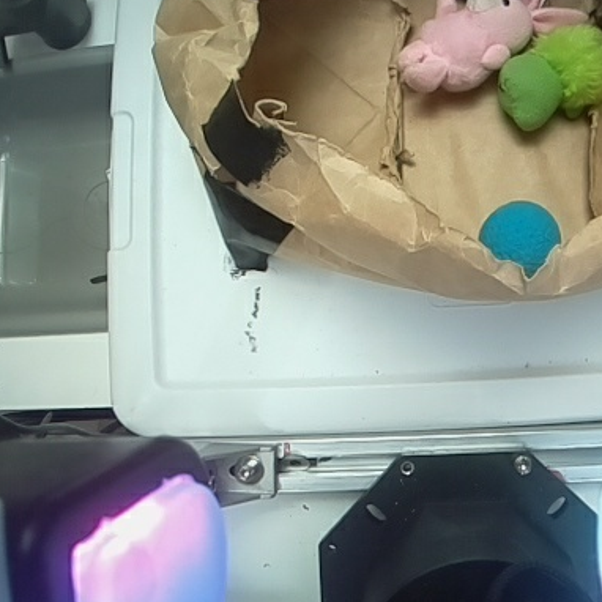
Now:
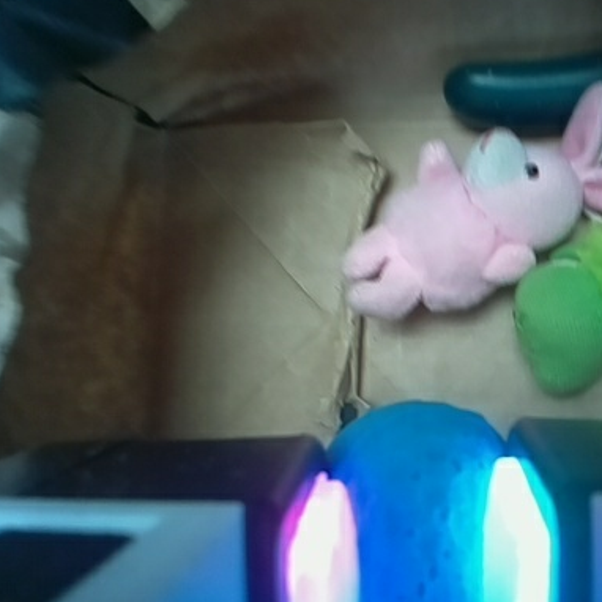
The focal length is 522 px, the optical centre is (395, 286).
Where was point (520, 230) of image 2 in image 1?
[501, 36]
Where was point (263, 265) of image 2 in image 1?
[332, 83]
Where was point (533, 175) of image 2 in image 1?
[507, 4]
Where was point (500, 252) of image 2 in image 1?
[490, 48]
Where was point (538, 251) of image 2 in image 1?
[511, 49]
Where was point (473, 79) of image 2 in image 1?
out of view
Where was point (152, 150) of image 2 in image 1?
hidden
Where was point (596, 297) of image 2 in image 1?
[546, 66]
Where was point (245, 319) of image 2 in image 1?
[321, 117]
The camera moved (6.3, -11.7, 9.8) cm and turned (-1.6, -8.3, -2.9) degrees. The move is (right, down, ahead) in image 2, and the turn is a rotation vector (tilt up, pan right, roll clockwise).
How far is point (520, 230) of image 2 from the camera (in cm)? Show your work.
Match in image 1: (501, 36)
Lens distortion: small
Corrected for the turn = (501, 36) rotated by (1.6, 8.3, 2.9) degrees = (599, 14)
Disparity in y = 14 - 230 = -216 px
Pixels from centre = 14 - 286 = -272 px
Depth = (focal length × move down - pixels from centre × move ahead) / disparity = (522 × (-11.7) - (-272) × 9.8) / (-216) = (-6107.4 - (-2665.6)) / (-216) = -3441.8 / (-216) = 15.9 cm
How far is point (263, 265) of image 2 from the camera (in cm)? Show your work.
Match in image 1: (332, 83)
Lens distortion: small
Corrected for the turn = (332, 83) rotated by (1.6, 8.3, 2.9) degrees = (418, 66)
Disparity in y = 66 - 265 = -199 px
Pixels from centre = 66 - 286 = -220 px
Depth = (focal length × move down - pixels from centre × move ahead) / disparity = (522 × (-11.7) - (-220) × 9.8) / (-199) = (-6107.4 - (-2156)) / (-199) = -3951.4 / (-199) = 19.9 cm
